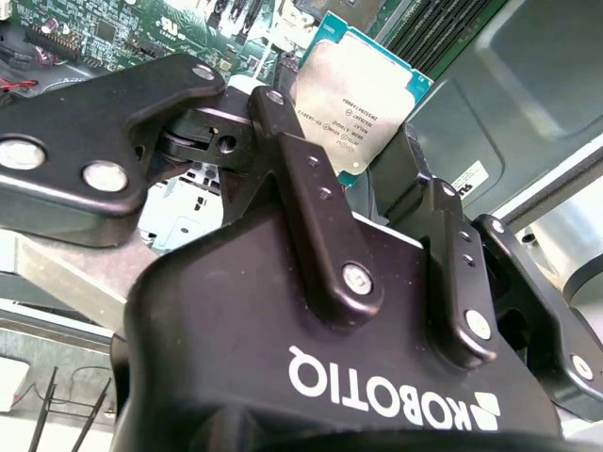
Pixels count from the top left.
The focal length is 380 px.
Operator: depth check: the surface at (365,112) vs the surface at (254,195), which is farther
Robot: The surface at (365,112).
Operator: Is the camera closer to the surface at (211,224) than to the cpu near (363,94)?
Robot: No.
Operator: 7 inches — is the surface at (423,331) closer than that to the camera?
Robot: Yes.
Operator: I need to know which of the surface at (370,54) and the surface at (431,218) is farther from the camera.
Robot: The surface at (370,54).
